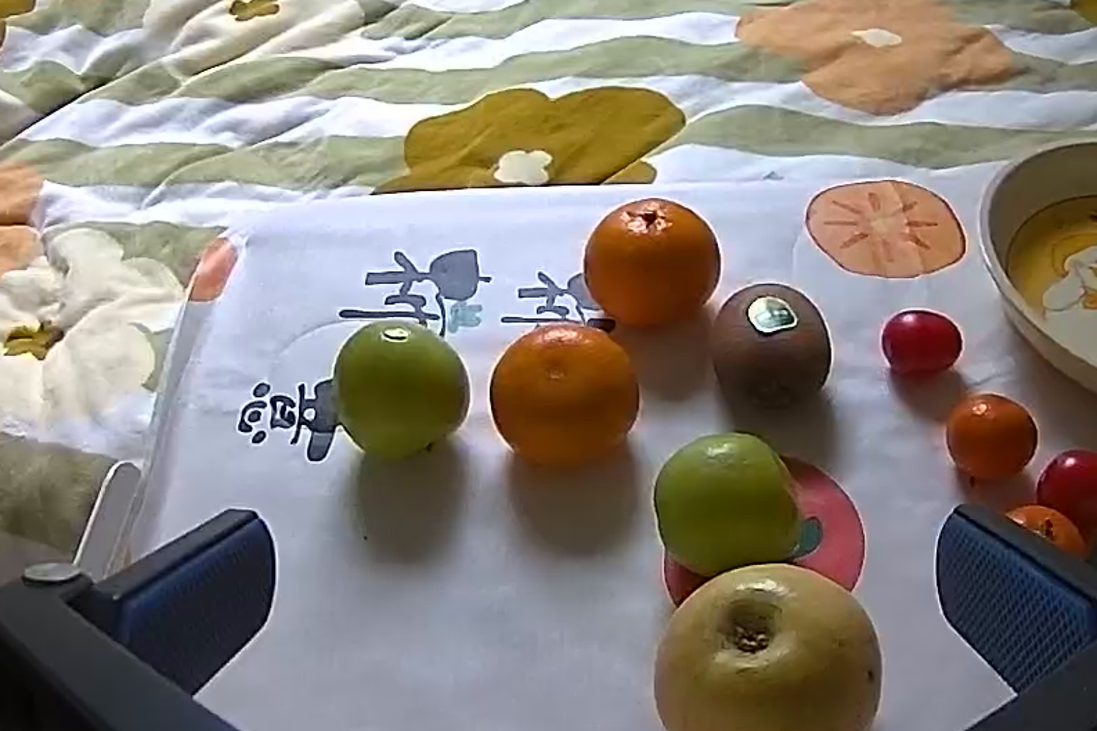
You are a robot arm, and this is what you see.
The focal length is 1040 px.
**Can the hand, opened 10 centimetres, get around the kiwi seen at (772,338)?**
yep

**Which of the kiwi seen at (772,338) and the flowered quilt seen at (11,151) is at the greater distance from the camera?**
The flowered quilt, it's more distant.

